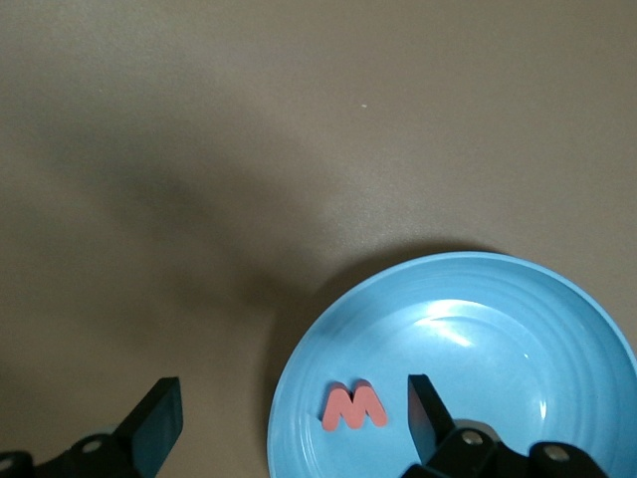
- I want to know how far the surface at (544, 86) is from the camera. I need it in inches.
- 8.1 in
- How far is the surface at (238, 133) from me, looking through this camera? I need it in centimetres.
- 20.2 cm
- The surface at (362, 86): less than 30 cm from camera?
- yes
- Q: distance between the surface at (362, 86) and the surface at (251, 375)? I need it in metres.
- 0.169 m
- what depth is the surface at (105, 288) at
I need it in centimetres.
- 20.6 cm
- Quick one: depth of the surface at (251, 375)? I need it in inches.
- 8.4 in
